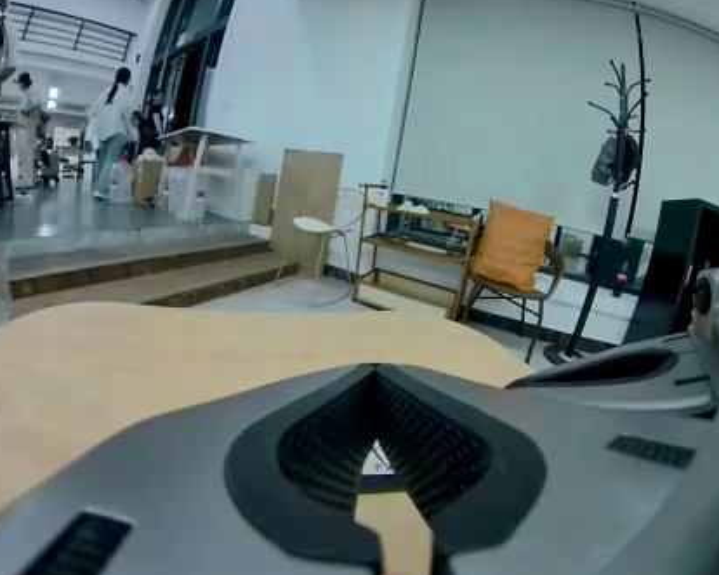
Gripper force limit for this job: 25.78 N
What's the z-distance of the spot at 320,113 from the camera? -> 1.87 m
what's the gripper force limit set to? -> The gripper force limit is 25.78 N.
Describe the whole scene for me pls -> Grey gripper parts fill the bottom of the frame above a pale wood tabletop. Behind it are a white chair, a wooden shelf rack, a chair with an orange cushion and a coat stand against a pale wall. On the left, steps lead up to a raised area where a few people stand near a table and some containers.
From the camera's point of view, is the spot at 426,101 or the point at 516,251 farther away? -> the spot at 426,101
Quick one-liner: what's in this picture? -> A wrist or gripper camera view over a light wood tabletop, looking out at an indoor space with chairs, a shelf, steps and a few people in the background.
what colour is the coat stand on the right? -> The coat stand is black.
